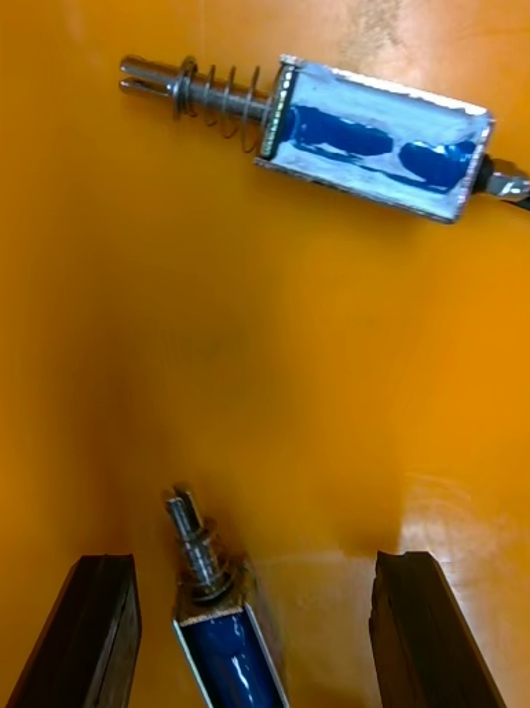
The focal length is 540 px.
What's the z-distance of the spot at (x=53, y=598) from the camera?
(A) 115 mm
(B) 71 mm
(C) 185 mm
(D) 297 mm
(A)
What's the straight distance from the spot at (x=114, y=617) over to the spot at (x=350, y=429)?
(A) 85 mm
(B) 19 mm
(C) 51 mm
(D) 31 mm
(C)
Along the viewing direction, how far away is the spot at (x=207, y=393)?
(A) 101 mm
(B) 158 mm
(A)
i need the depth for the spot at (x=454, y=632)
(A) 138 mm
(B) 84 mm
(B)
What's the camera depth reading for the spot at (x=59, y=442)?
(A) 103 mm
(B) 200 mm
(A)
From the camera, how far is the spot at (x=415, y=256)?
(A) 42 mm
(B) 93 mm
(C) 62 mm
(B)
camera to the spot at (x=114, y=617) distance pls
(A) 89 mm
(B) 137 mm
(C) 58 mm
(D) 38 mm
(A)
